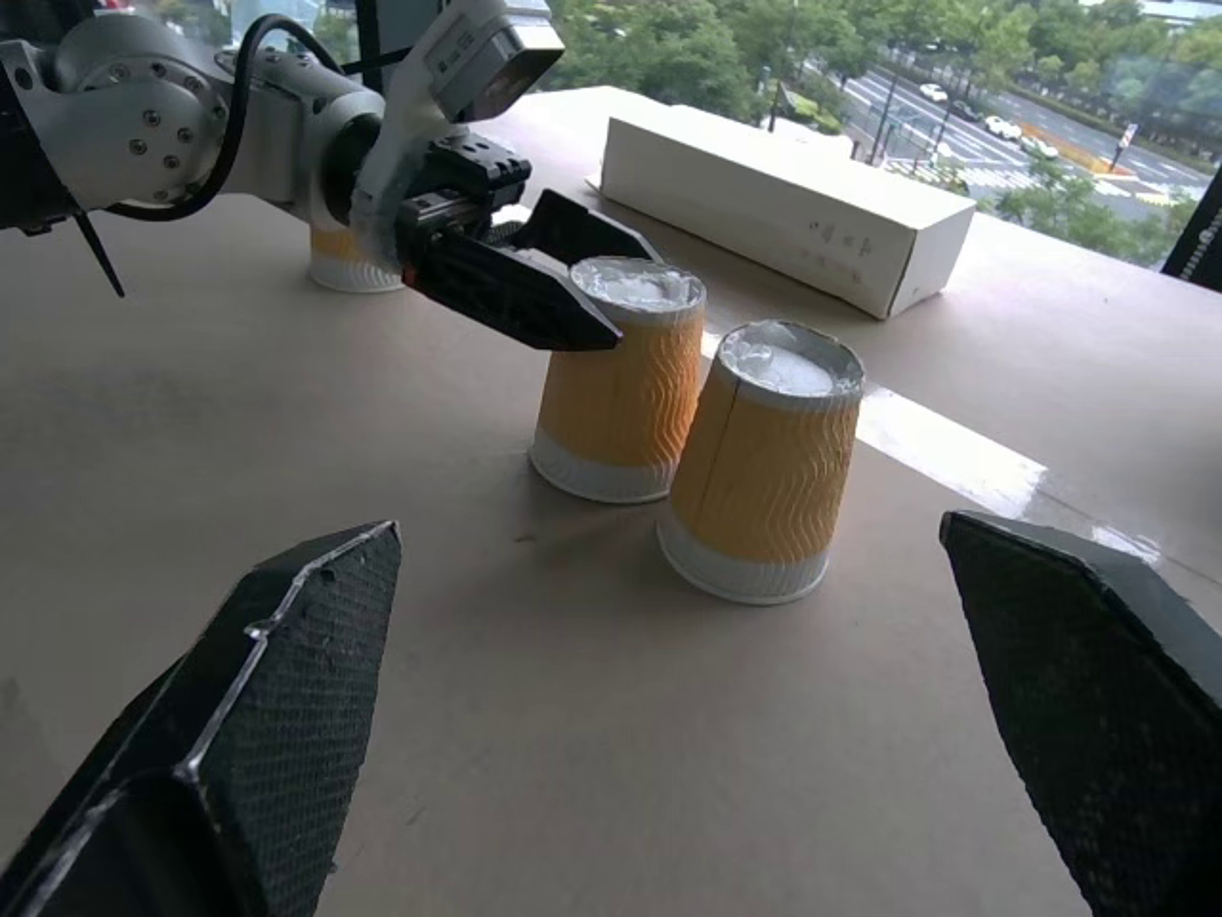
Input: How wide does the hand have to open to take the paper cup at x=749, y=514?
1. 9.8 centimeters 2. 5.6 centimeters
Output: 2
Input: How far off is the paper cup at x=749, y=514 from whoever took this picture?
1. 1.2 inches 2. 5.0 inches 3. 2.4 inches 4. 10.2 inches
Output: 4
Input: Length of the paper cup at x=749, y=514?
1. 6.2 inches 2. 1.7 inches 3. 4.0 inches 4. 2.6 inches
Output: 3
